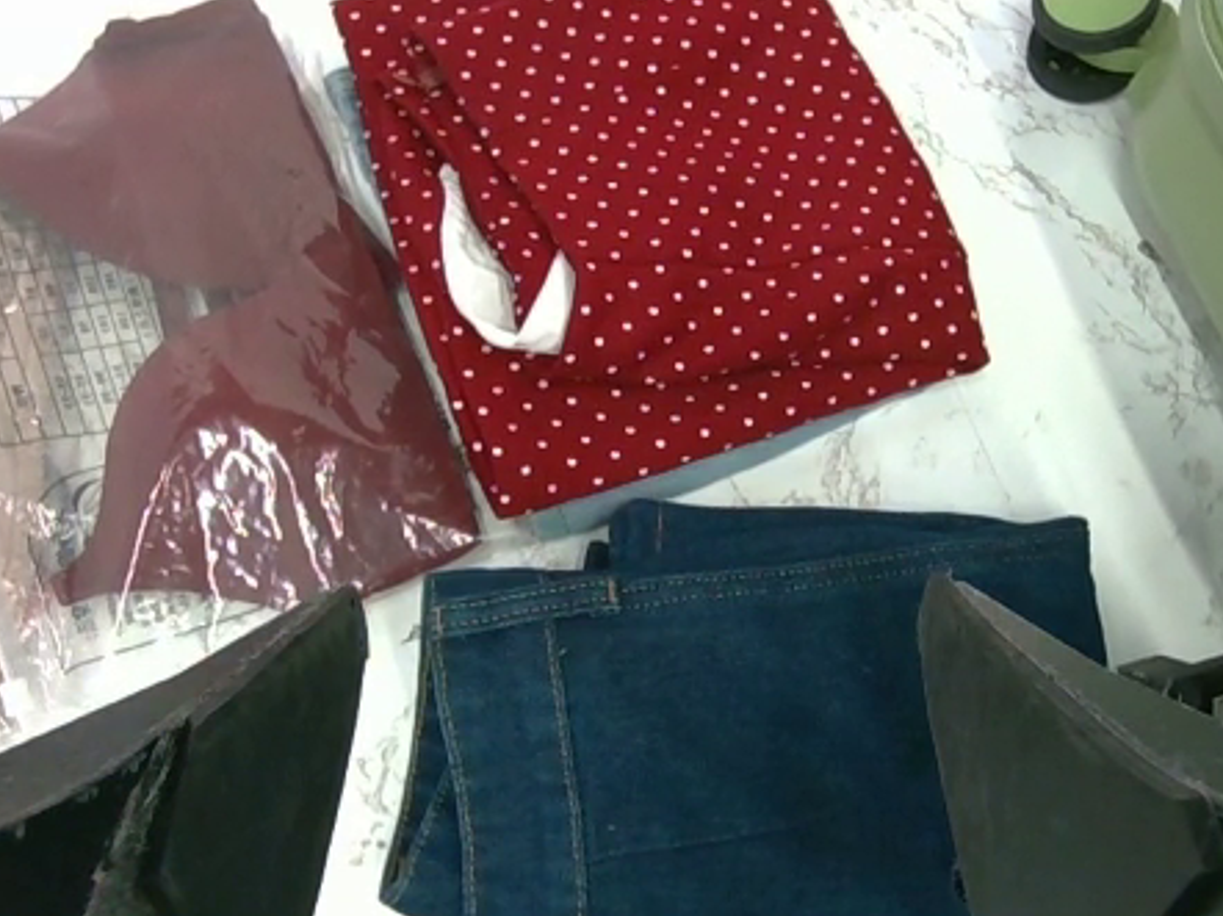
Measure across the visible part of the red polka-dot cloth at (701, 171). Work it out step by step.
True size ~ 21.0 cm
Opposite edges: (405, 266), (890, 111)
Size in the image = sqrt((890 - 405)**2 + (266 - 111)**2) = 509 px
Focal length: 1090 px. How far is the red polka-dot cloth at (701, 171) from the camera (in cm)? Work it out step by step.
Depth = focal length * true size / size in the image = 1090 * 21.0 / 509 = 45.0 cm
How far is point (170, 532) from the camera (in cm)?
40.0
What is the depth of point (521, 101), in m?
0.435
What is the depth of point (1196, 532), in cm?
43.6
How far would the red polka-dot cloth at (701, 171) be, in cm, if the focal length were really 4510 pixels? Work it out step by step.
Depth = focal length * true size / size in the image = 4510 * 21.0 / 509 = 186.1 cm
